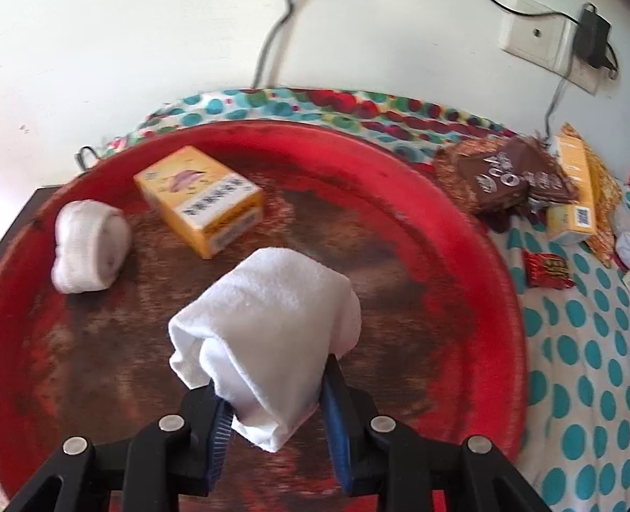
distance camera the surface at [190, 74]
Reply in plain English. The image puts the surface at [190, 74] at a depth of 34.8 cm.
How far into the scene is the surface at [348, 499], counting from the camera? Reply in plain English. The depth of the surface at [348, 499] is 12.1 cm.
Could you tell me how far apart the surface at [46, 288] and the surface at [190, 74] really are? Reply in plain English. In the real scene, the surface at [46, 288] and the surface at [190, 74] are separated by 31.2 cm, point to point.
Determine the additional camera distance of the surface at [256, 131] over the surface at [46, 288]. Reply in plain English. The front-to-back separation from the surface at [46, 288] back to the surface at [256, 131] is 7.6 cm.
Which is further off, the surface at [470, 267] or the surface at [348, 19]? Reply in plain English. As for the surface at [470, 267] and the surface at [348, 19], the farther away is the surface at [348, 19].
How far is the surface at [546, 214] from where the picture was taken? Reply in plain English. From the viewpoint of this photo, the surface at [546, 214] is 25.7 cm away.
